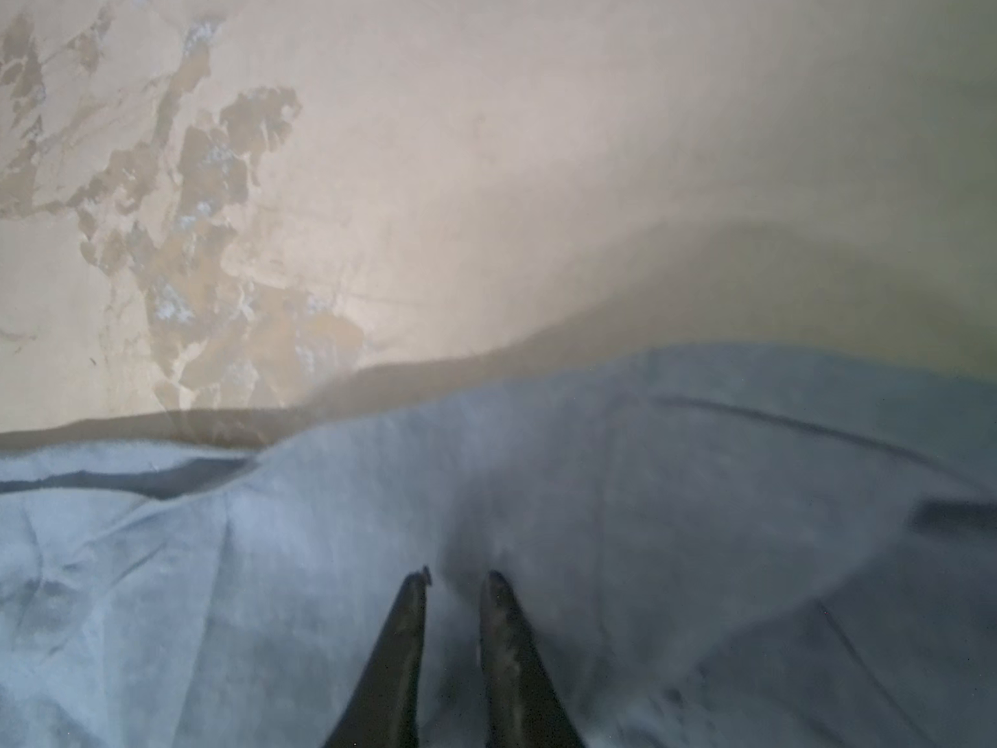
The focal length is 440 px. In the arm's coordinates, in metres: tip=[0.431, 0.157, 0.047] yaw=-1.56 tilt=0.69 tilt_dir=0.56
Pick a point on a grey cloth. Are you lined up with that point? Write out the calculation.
Grey cloth: at (782, 540)
Going straight down, the gripper lands at: (475, 577)
Offset right in the image: about 0.065 m
Offset up in the image: about 0.014 m
Image right, in the arm's axes = (cos(yaw), sin(yaw)) = (cos(-1.56), sin(-1.56)) = (0.011, -1.000)
Image up, in the arm's axes = (-sin(yaw), cos(yaw)) = (1.000, 0.011)
Move = offset right * image right + offset up * image up = 0.065 * (0.011, -1.000) + 0.014 * (1.000, 0.011) = (0.015, -0.065) m
New position = tip + move = (0.431, 0.157) + (0.015, -0.065) = (0.446, 0.092) m
Length of the move = sqrt(0.015^2 + (-0.065)^2) = 0.067 m
Lined up (within 0.02 m)? 0.067 >= 0.02, so no
